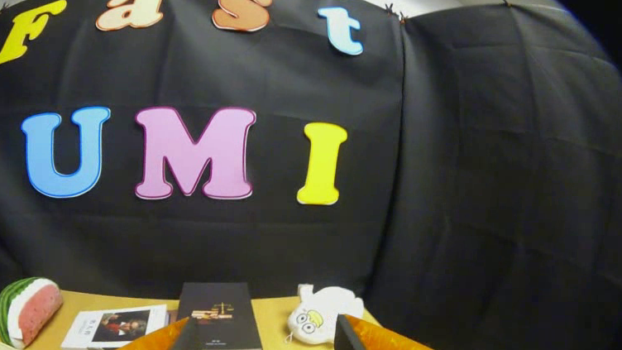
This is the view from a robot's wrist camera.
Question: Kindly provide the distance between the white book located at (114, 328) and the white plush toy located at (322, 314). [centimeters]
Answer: 47cm.

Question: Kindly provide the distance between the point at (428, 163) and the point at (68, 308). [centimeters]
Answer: 136cm.

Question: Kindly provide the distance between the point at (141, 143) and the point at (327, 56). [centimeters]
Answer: 70cm.

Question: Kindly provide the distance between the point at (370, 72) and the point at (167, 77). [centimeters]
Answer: 73cm.

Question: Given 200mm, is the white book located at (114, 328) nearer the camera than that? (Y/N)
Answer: N.

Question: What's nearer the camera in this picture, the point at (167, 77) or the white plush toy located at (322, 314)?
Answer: The white plush toy located at (322, 314).

